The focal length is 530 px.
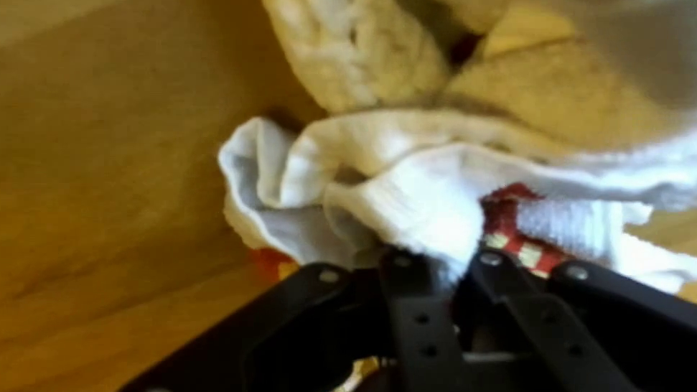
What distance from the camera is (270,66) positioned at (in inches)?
5.37

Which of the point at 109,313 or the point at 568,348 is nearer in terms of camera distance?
the point at 568,348

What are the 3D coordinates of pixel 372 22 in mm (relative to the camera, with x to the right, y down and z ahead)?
(5, -38, 115)

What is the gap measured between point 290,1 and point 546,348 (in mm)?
84

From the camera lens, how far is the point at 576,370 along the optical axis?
86 millimetres

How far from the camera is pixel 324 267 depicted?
0.122 metres

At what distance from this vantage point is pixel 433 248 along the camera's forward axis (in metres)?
0.123

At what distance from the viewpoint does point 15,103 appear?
125 mm

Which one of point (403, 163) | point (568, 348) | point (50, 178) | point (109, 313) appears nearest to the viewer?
point (568, 348)

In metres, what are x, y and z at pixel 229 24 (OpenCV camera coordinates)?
(-0.029, -0.041, 0.124)

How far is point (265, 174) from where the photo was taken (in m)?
0.141

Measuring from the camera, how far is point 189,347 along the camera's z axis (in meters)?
0.097

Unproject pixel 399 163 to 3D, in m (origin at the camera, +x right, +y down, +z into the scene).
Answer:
(0.011, -0.007, 0.119)

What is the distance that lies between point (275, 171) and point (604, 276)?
83 millimetres

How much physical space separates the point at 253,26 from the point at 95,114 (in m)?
0.048

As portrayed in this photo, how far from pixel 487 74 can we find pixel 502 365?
61 mm

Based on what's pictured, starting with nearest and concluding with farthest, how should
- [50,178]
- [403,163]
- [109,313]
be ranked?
[403,163], [50,178], [109,313]

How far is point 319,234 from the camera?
5.74 inches

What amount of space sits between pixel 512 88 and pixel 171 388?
90 mm

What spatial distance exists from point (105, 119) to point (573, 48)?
0.374 feet

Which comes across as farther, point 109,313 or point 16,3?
point 109,313

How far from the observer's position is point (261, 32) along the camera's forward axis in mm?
128
